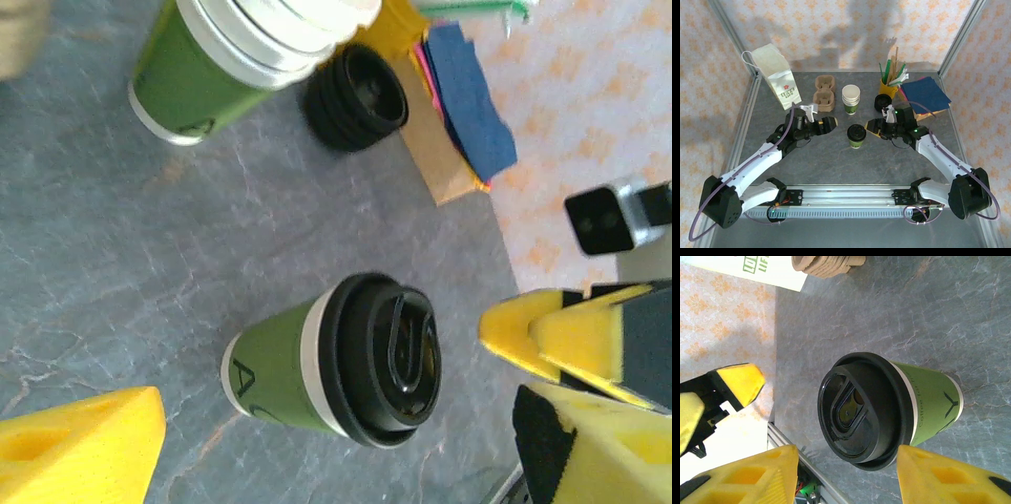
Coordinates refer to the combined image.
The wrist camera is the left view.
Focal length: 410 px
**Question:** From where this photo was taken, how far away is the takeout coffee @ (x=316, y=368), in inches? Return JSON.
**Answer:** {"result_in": 7.4}

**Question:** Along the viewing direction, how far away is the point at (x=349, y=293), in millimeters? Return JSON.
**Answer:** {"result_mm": 203}

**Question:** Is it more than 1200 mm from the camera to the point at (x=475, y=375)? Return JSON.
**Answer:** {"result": false}

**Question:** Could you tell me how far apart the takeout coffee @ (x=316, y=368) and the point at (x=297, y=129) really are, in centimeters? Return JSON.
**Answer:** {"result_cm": 26.4}

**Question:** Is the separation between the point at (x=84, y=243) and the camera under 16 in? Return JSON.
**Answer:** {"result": true}

